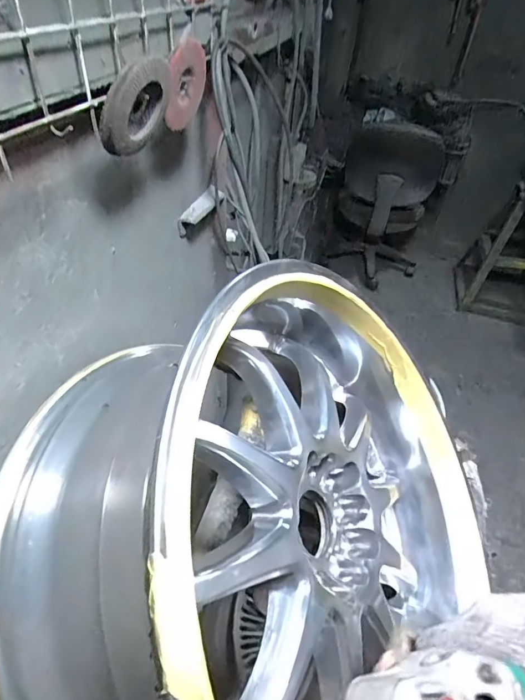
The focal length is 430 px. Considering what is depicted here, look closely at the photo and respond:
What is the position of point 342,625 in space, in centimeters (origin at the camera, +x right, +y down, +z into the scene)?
(6.8, 23.3, 36.2)

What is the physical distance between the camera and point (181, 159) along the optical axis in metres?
0.628

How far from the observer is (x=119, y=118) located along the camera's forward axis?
39.6 cm

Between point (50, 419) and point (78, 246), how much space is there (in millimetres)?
200

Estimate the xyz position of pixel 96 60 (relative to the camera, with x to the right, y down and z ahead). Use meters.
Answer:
(-0.150, -0.261, 0.383)

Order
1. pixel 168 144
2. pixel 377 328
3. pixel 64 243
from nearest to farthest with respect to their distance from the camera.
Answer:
pixel 64 243
pixel 377 328
pixel 168 144

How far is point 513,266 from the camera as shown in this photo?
174.5 cm

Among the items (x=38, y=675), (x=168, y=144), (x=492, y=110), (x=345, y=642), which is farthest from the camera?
(x=492, y=110)

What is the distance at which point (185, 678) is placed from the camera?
19.8 centimetres

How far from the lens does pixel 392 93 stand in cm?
152.3

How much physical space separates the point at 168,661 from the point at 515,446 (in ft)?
5.201

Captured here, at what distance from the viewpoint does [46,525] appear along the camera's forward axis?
1.156 feet

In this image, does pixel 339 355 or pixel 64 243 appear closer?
pixel 64 243

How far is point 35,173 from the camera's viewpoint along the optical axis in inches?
15.80

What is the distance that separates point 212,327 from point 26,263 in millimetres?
252

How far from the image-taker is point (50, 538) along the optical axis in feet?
1.143

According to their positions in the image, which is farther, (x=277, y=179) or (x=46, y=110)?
(x=277, y=179)

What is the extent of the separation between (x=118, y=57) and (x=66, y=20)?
61mm

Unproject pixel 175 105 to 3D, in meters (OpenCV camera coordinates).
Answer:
(-0.100, -0.281, 0.490)

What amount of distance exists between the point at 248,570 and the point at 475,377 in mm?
1595

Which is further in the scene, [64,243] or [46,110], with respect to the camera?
[64,243]

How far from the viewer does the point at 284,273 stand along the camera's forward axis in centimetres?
39.0

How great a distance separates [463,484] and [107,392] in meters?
0.455
